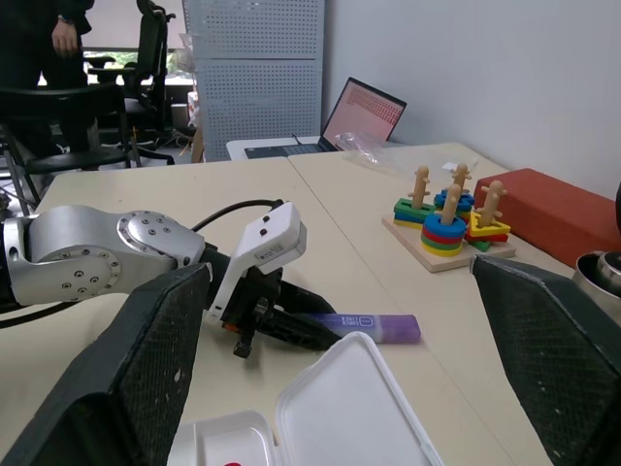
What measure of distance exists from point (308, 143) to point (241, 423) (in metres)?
1.095

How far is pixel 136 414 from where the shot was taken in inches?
2.40

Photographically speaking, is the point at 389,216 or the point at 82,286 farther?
the point at 389,216

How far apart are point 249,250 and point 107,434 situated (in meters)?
0.231

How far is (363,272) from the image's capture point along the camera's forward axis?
0.446 metres

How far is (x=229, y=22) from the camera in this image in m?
1.314

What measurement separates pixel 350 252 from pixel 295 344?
181 mm

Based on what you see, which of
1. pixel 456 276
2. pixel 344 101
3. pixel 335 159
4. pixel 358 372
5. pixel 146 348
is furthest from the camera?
pixel 344 101

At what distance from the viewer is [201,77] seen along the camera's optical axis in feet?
4.541

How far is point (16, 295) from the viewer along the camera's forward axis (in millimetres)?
245

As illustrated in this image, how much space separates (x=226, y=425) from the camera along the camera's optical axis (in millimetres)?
269

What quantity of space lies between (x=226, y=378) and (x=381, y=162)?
1.713ft

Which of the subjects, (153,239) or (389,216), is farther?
(389,216)

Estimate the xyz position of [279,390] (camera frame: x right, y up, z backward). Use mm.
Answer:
(-20, -126, -299)

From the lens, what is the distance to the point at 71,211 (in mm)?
262

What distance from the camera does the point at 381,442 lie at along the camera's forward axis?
7.92 inches

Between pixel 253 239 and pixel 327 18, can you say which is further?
pixel 327 18

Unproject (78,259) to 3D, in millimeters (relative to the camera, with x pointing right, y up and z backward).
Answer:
(-151, -19, -251)

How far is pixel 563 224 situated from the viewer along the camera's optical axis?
1.555 feet

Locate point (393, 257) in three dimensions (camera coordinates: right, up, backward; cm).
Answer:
(11.0, -3.2, -47.5)

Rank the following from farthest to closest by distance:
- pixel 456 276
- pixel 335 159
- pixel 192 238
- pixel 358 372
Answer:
pixel 335 159 > pixel 456 276 > pixel 192 238 > pixel 358 372

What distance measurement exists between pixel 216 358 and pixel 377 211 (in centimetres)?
34.9

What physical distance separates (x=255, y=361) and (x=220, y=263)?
0.290 feet
